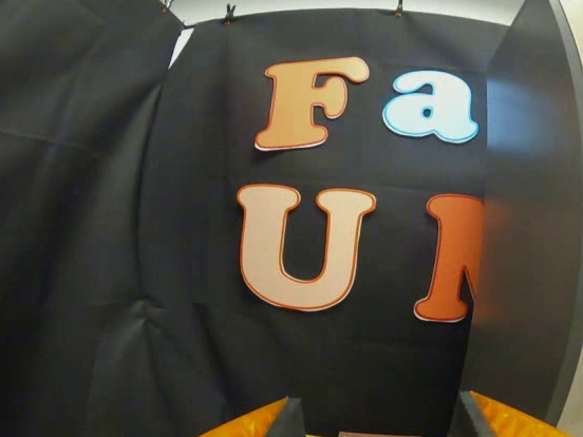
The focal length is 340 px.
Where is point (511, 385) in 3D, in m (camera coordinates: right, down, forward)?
(0.244, 0.220, 0.281)

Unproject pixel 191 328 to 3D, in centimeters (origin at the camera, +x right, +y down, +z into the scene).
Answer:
(-26.9, 30.7, 80.1)

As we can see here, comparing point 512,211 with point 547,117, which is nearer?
point 547,117

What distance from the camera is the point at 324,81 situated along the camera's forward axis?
31.61 inches

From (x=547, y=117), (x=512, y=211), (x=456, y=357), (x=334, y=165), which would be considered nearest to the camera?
(x=547, y=117)

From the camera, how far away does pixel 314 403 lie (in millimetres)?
692

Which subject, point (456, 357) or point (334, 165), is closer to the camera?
point (456, 357)

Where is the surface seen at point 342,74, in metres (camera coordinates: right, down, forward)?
(0.108, -0.417, 0.782)

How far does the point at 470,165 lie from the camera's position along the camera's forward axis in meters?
0.65

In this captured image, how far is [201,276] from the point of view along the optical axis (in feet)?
2.71

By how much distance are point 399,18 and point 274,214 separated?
72.4cm

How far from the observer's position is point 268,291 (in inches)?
29.51

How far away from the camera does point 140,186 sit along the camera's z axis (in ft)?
2.76

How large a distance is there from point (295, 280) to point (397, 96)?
54.6cm

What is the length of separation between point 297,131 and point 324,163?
0.12 meters

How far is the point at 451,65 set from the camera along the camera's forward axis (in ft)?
2.38

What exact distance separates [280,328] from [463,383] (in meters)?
0.42

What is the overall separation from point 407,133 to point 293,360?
650 mm

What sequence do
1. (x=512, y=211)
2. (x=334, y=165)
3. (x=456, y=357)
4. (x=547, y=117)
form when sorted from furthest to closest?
(x=334, y=165), (x=456, y=357), (x=512, y=211), (x=547, y=117)

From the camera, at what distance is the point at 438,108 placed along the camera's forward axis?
0.71 meters

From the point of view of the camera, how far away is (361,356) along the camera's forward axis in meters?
0.66

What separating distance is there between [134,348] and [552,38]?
1045mm

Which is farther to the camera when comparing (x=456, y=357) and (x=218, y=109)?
(x=218, y=109)
